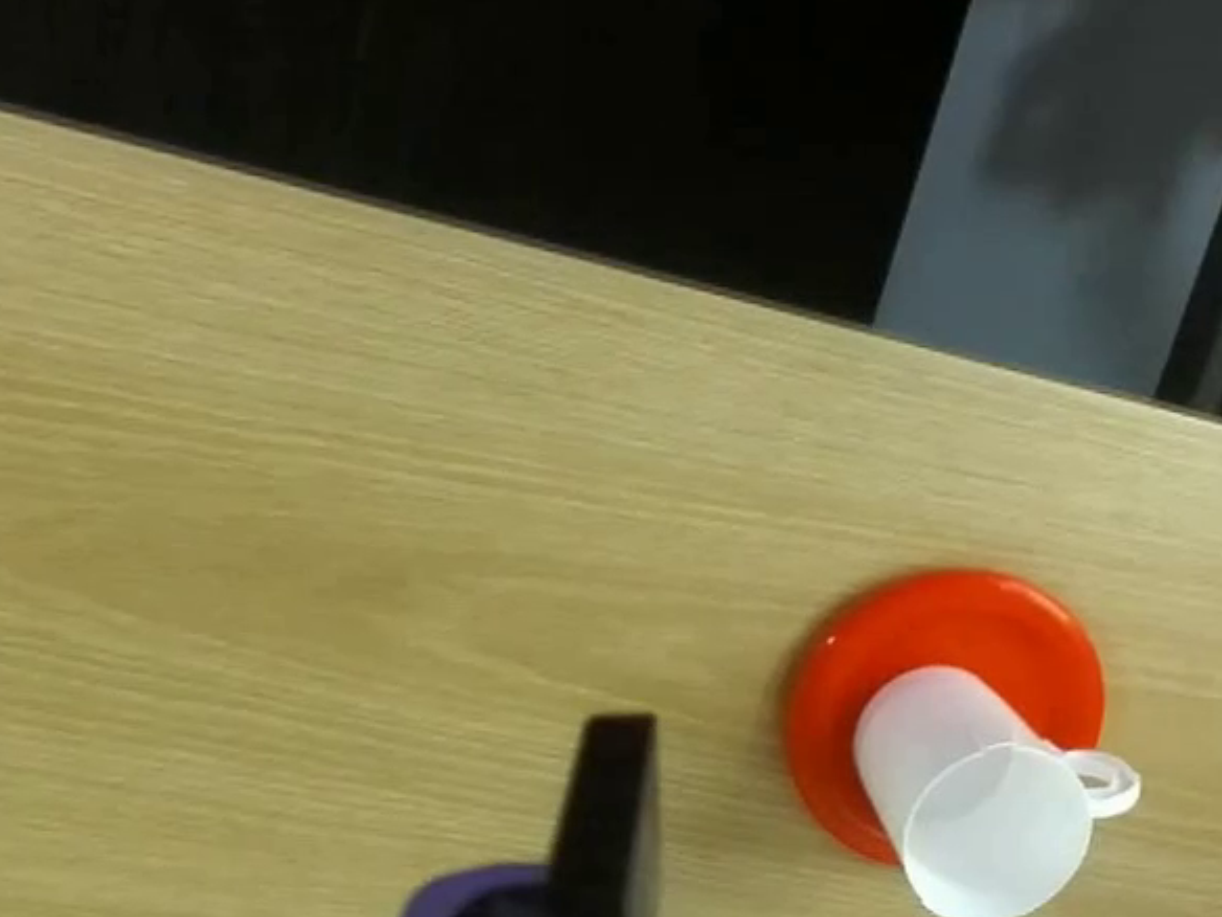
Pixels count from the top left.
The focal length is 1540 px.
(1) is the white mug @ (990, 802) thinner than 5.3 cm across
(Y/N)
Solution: N
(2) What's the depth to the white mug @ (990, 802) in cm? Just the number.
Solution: 55.2
